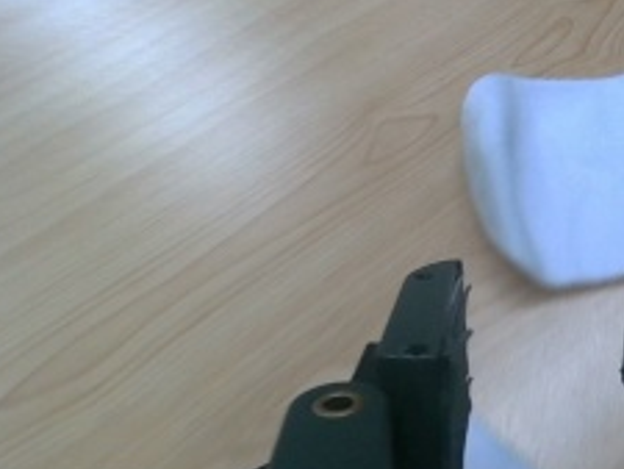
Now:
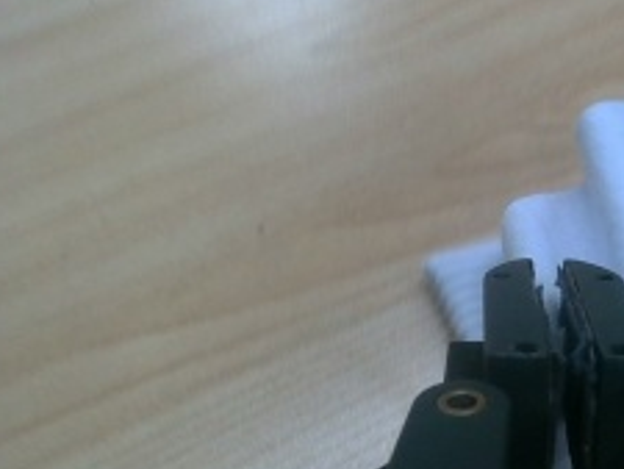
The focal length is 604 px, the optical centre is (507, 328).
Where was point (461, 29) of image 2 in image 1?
[163, 340]
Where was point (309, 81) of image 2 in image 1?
out of view
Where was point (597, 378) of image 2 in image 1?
on the gripper
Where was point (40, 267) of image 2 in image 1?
out of view
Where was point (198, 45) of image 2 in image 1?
out of view
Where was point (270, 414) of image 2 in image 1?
out of view
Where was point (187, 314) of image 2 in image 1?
out of view
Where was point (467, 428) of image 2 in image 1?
on the gripper
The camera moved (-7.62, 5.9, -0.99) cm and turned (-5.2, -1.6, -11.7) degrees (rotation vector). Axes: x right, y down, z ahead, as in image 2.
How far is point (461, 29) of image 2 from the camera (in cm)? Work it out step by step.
Match in image 1: (163, 340)
Lens distortion: small
Without the rotation = (163, 340) rotated by (5.2, 1.6, 11.7) degrees = (193, 218)
Shift in x = 193 - 461 = -268 px
Pixels from centre = 193 - 507 = -314 px
Depth = (focal length * move right - pixels from centre * move ahead) / shift = (604 * (-7.62) - (-314) * (-0.99)) / (-268) = (-4602.48 - 310.86) / (-268) = -4913.34 / (-268) = 18.3 cm
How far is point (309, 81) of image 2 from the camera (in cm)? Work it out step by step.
Match in image 1: out of view, so can't triangulate
Estimated depth ≈ 16.9 cm
